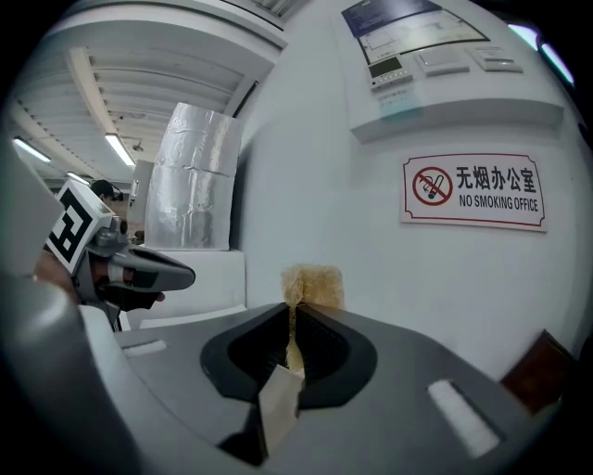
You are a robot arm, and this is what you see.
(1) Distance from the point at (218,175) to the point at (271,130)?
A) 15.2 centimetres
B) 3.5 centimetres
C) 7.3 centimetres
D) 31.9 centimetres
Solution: D)
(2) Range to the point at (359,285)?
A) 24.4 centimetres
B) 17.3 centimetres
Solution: A)
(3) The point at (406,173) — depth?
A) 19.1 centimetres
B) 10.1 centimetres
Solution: A)
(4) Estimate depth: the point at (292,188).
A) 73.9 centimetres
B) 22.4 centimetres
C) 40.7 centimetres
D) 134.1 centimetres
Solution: C)
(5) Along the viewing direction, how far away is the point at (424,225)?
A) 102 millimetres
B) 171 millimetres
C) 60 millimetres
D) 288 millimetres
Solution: B)
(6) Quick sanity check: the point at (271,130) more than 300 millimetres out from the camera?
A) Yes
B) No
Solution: A)
